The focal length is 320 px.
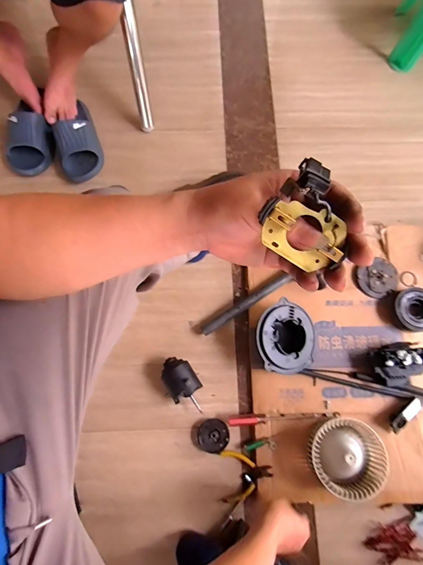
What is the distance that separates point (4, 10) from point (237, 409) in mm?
1501

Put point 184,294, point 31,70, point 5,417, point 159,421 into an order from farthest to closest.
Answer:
point 31,70, point 184,294, point 159,421, point 5,417

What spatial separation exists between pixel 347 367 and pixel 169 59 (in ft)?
3.451

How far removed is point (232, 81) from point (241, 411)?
978mm

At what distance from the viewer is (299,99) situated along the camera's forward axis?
1.014 metres

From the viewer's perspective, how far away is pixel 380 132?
3.157ft

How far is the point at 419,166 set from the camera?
3.046 feet

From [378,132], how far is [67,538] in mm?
1172

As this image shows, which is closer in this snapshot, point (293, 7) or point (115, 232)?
point (115, 232)

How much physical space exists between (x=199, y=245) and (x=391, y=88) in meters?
1.091

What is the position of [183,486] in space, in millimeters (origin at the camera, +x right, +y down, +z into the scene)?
(-61, 443, 691)

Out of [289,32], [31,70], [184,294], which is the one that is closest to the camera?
[184,294]

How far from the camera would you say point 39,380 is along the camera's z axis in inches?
14.46

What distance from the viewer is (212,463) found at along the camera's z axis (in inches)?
27.57

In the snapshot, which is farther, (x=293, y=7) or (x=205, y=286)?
(x=293, y=7)

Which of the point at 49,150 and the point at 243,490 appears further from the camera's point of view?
the point at 49,150

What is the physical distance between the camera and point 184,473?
27.42 inches

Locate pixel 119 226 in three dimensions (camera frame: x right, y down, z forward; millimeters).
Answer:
(-80, -49, 277)

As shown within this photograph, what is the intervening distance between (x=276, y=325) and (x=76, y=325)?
49.7 centimetres

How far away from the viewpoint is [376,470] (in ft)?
2.118

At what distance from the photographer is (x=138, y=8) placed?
1.115 metres

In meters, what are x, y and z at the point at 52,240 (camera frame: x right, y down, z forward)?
(-0.140, -0.037, 0.278)

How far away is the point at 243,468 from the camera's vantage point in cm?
69.7
